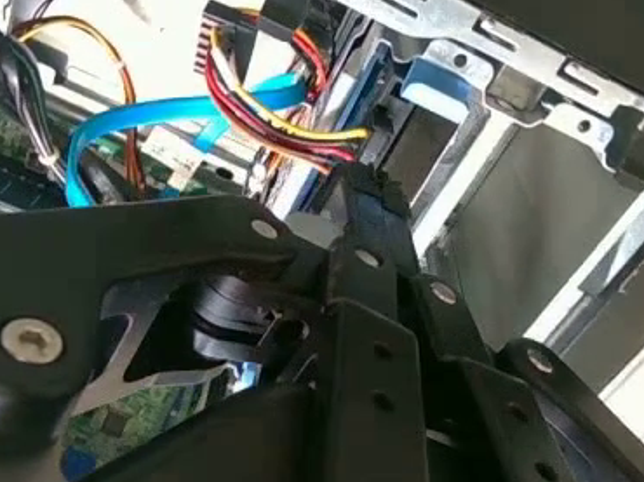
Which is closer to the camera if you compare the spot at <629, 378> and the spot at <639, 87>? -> spot at <639, 87>
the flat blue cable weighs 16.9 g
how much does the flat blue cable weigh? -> the flat blue cable weighs 16.9 g.
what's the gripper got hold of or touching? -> looks like a black connector with coloured wires
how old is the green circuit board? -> can't tell from the photo
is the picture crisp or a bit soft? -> a bit soft, with some bright washed-out areas
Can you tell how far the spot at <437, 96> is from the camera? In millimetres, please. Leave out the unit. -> 166
